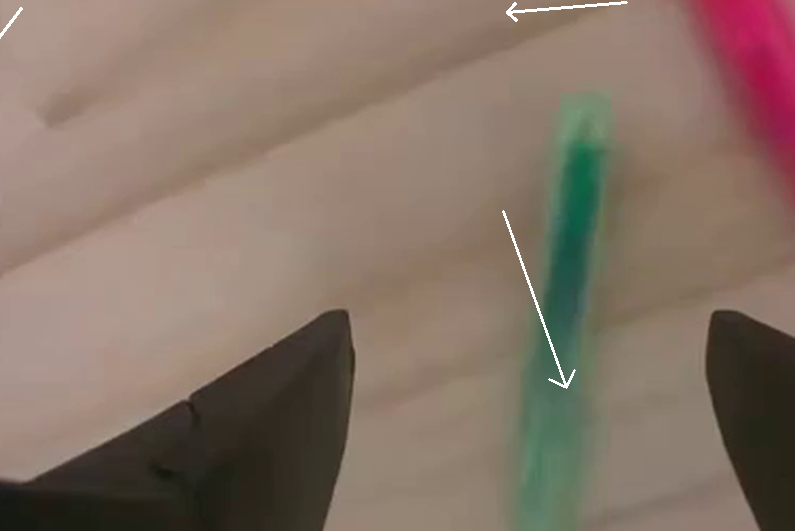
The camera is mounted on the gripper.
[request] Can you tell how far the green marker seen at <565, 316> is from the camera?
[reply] approximately 5.0 in
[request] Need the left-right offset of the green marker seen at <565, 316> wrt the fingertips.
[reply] right 0.3 in
